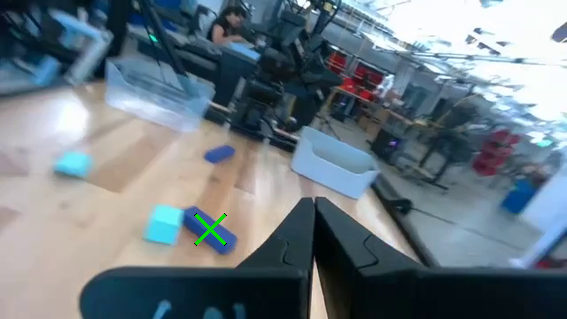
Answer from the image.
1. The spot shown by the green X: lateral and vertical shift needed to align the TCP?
Left 4.0 inches; down 5.6 inches.
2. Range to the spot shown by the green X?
13.5 inches.
